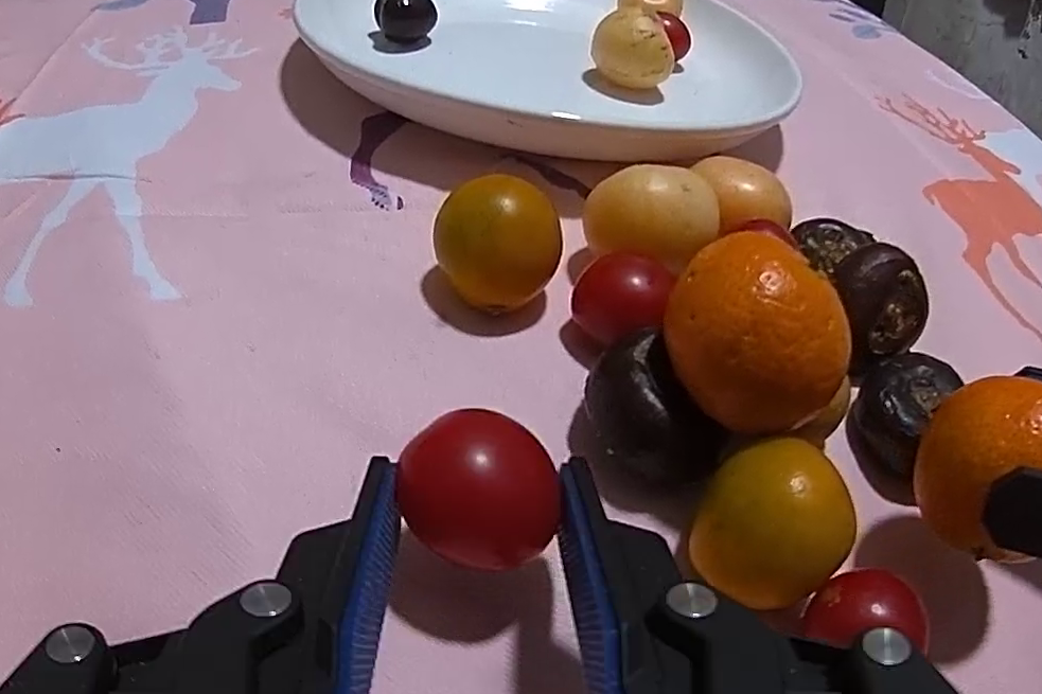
Let's figure out how wide the red tomato at pixel (476, 482) is.
A: 8 cm
B: 3 cm
C: 5 cm
D: 13 cm

B

What's the camera depth reading for the pink deer-print cloth?
A: 17 cm
B: 8 cm

A

Tell me the distance from the camera to the speckled yellow fruit at pixel (777, 516).
A: 22 cm
B: 11 cm

B

between the white plate and the red tomato at pixel (476, 482) which is further from camera
A: the red tomato
B: the white plate

B

